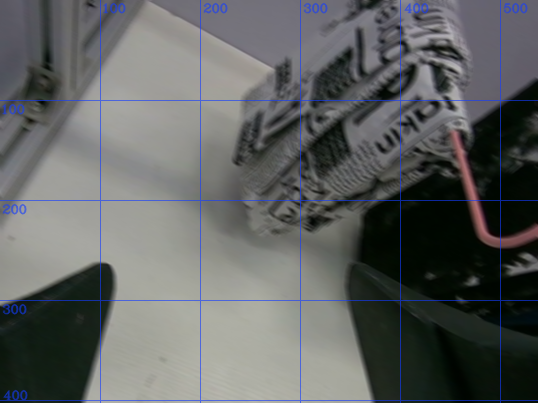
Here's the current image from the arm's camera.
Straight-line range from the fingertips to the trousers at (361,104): 20.5cm.
